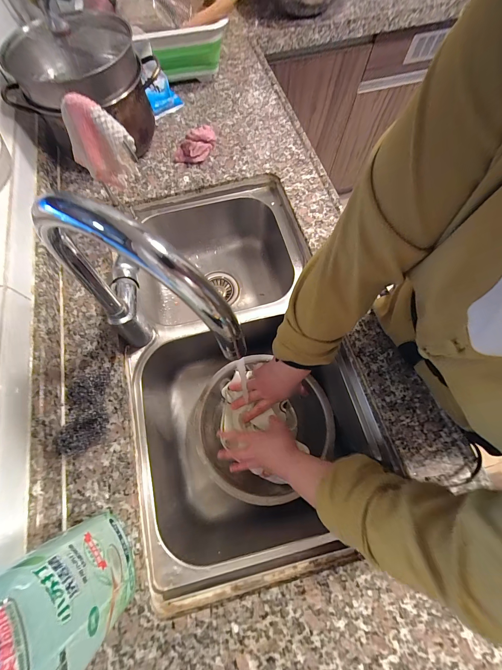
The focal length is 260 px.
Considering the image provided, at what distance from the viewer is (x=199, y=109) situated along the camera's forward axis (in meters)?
0.663

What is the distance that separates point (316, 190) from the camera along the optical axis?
0.570 m

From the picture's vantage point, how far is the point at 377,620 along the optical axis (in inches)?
13.40

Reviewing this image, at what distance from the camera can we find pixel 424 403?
42.9 cm

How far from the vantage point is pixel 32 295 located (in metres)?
0.413

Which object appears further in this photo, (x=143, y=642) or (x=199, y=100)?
(x=199, y=100)

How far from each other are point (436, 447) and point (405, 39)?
55.50 inches

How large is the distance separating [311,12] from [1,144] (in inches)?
39.64

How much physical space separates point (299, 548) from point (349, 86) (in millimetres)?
1486

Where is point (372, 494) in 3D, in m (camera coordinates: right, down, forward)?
(0.127, 0.168, 0.291)

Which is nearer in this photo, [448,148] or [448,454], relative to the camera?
[448,148]

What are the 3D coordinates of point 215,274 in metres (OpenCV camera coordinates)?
(-0.103, -0.170, 0.720)

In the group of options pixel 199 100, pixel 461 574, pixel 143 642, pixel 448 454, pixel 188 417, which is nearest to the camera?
pixel 461 574

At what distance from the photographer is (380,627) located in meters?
0.338

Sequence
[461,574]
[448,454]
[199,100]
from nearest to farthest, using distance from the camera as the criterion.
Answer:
[461,574]
[448,454]
[199,100]

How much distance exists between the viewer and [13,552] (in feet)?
0.957

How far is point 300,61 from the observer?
0.885 metres

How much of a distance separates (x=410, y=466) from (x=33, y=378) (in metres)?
0.565

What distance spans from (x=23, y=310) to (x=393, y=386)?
1.969 ft

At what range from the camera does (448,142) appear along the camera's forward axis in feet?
0.581

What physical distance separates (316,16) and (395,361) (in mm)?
1116

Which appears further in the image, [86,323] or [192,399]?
[192,399]

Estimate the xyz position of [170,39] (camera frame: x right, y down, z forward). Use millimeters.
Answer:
(-189, -683, 574)
